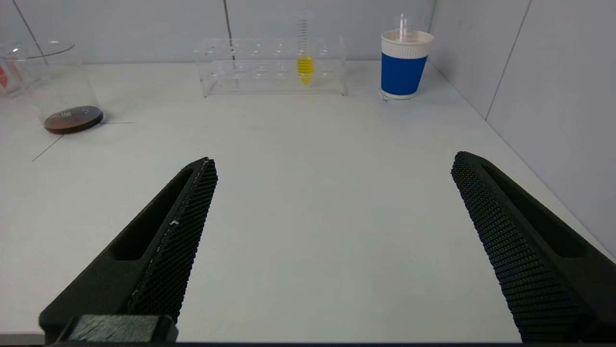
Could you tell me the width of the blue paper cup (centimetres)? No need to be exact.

6

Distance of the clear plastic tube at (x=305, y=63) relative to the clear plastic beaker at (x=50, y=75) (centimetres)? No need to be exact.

34

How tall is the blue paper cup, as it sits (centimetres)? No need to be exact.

9

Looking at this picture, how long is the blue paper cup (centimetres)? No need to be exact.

10

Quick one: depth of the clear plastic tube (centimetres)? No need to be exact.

50

